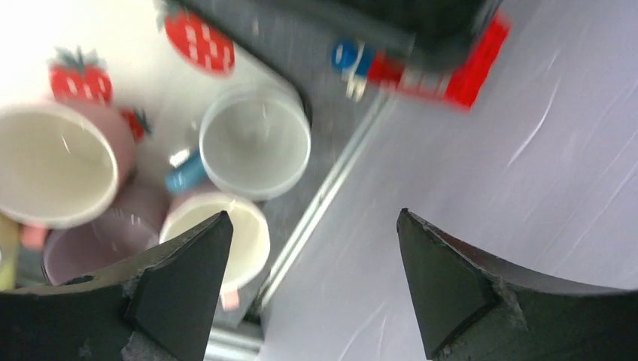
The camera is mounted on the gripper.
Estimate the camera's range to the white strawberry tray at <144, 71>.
293 mm
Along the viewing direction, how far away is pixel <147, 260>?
89 mm
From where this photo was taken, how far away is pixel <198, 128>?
323 mm
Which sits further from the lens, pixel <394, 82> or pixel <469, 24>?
Pixel <394, 82>
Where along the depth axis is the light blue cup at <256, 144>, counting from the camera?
277 mm
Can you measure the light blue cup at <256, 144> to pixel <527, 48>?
240 mm
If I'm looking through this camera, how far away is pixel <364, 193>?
385 mm
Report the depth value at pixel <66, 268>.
271 mm
